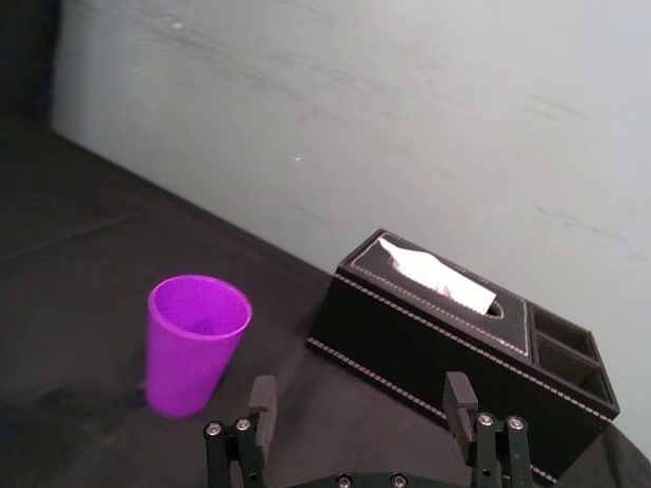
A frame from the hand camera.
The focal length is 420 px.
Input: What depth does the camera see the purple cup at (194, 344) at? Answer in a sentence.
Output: From the lens, the purple cup at (194, 344) is about 0.245m away.
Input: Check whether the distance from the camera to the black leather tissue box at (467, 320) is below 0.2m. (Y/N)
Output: N
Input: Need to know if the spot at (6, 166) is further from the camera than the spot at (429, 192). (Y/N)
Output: N
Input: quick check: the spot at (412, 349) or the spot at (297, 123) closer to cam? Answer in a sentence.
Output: In the depth comparison of the spot at (412, 349) and the spot at (297, 123), the closer one is the spot at (412, 349).
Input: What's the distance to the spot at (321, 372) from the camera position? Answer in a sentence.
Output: The distance from the camera to the spot at (321, 372) is 0.371m.
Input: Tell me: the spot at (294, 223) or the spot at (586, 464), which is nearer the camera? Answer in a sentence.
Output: When the spot at (294, 223) and the spot at (586, 464) are compared by distance to the camera, the closer is the spot at (586, 464).
